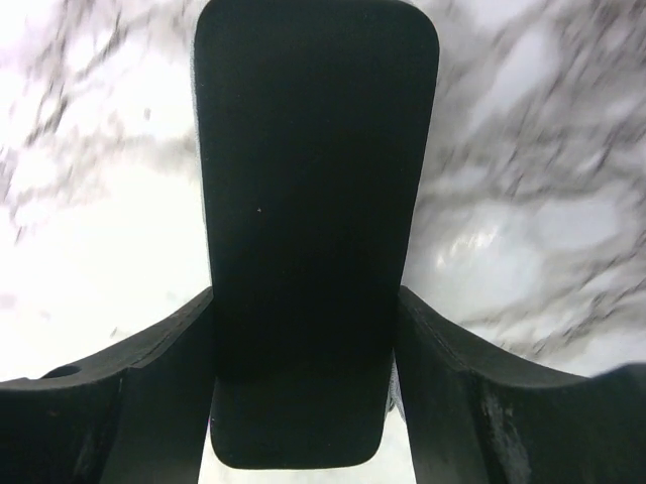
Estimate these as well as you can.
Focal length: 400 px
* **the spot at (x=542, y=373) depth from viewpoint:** 69 mm
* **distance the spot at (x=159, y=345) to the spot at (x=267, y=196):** 50 mm
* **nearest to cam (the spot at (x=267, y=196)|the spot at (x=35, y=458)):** the spot at (x=35, y=458)
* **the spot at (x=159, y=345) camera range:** 93 mm
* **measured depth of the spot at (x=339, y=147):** 114 mm
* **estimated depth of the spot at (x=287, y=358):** 137 mm
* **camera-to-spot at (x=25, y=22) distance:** 163 mm
